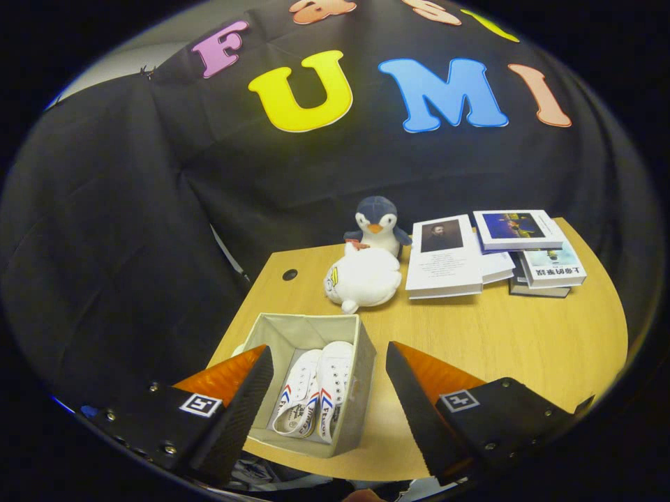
> what is distance of point [338, 293] to the camera
Answer in m. A rough figure will do.
0.52
> Does the camera see point [515, 288] at a greater distance than point [397, 399]? (yes/no)
yes
> Looking at this photo, what's the depth of the bench at [502, 341]? Answer in m. A rough figure will do.
0.33
> Check whether the distance from the camera to point [465, 172] exceeds 1.3 m. (yes/no)
no
